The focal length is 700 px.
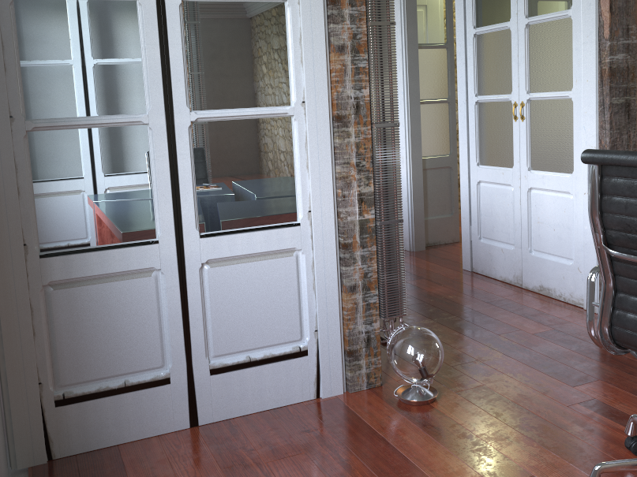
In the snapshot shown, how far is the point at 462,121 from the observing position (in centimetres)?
462

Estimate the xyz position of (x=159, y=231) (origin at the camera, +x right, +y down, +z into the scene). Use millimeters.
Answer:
(-572, -27, 2530)

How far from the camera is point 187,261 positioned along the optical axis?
8.47 feet

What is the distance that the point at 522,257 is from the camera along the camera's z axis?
4266 millimetres

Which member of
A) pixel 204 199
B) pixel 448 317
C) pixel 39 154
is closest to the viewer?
pixel 39 154

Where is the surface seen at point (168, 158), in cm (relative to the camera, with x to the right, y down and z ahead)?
(-54, -29, 249)

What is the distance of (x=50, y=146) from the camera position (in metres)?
2.35

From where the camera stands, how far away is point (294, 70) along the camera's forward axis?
2.63 meters

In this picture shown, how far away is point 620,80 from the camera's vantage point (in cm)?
312

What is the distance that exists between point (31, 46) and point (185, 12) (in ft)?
1.74

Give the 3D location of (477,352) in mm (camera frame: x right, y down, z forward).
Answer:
(738, 530, 3285)

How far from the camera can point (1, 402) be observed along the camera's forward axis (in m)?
2.49

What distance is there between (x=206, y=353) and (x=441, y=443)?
3.01 ft

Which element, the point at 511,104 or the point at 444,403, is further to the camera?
the point at 511,104

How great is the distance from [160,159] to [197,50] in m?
0.42

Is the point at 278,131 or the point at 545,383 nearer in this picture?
the point at 278,131

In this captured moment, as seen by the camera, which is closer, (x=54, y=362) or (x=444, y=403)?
(x=54, y=362)

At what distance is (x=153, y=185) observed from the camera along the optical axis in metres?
2.50

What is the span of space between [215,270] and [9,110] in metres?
0.90

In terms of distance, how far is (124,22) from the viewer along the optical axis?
238 centimetres

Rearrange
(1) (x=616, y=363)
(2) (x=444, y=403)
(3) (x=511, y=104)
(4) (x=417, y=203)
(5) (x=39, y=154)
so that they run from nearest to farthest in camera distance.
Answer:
(5) (x=39, y=154)
(2) (x=444, y=403)
(1) (x=616, y=363)
(3) (x=511, y=104)
(4) (x=417, y=203)

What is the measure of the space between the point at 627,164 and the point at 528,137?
7.86 feet

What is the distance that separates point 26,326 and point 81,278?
23 centimetres
